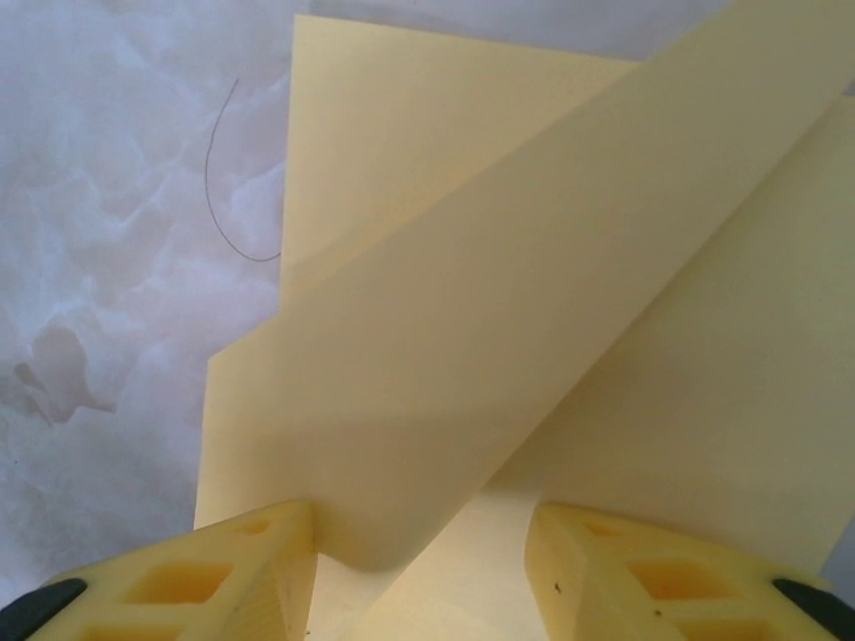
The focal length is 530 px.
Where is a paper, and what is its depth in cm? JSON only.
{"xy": [390, 387], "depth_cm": 8.9}
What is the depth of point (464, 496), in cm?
8.9
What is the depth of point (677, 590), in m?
0.072
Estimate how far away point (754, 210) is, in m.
0.065
